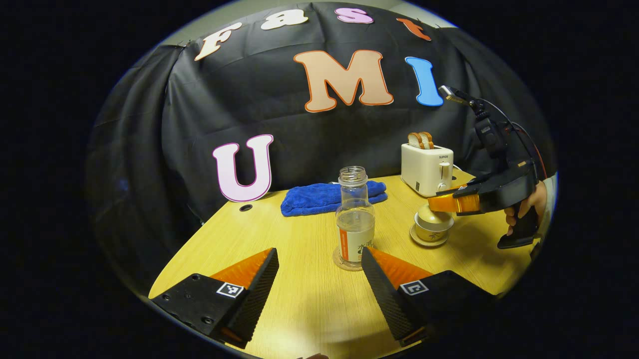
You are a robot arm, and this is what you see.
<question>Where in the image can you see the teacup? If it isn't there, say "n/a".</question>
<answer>432,230</answer>
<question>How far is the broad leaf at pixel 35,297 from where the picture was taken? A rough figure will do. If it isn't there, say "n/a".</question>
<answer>n/a</answer>
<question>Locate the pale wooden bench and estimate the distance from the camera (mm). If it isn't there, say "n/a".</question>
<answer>309,299, 182 millimeters</answer>
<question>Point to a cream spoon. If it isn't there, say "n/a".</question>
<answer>n/a</answer>
